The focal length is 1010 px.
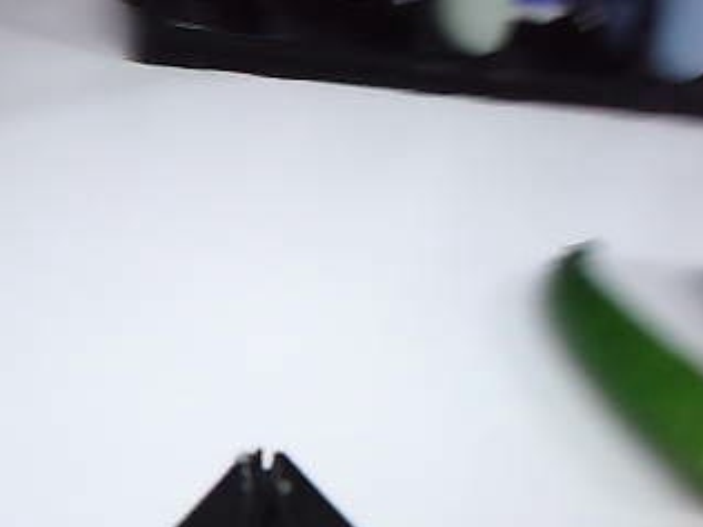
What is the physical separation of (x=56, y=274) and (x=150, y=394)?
7.1cm

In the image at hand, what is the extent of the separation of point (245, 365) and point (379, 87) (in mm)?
294

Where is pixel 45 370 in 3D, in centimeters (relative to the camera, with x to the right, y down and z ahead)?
(-9.6, 3.4, 30.9)

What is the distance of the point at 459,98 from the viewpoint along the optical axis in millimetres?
608

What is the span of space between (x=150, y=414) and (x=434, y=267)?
0.163 meters

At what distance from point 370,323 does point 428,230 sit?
89mm

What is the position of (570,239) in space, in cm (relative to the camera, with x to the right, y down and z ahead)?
(10.1, -1.1, 48.2)

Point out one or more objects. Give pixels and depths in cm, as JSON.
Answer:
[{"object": "cucumber", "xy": [661, 385], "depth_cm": 34.8}]

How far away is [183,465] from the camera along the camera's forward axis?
0.289m

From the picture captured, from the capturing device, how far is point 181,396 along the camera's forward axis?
0.315 meters

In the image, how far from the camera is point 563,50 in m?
0.679

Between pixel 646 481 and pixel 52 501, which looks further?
pixel 646 481

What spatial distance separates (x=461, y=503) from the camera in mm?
307

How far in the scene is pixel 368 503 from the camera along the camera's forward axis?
295 millimetres

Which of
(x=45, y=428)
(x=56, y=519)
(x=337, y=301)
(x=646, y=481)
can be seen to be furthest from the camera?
(x=337, y=301)

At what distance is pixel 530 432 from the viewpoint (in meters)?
0.347

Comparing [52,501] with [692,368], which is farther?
[692,368]

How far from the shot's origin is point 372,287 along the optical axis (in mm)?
402
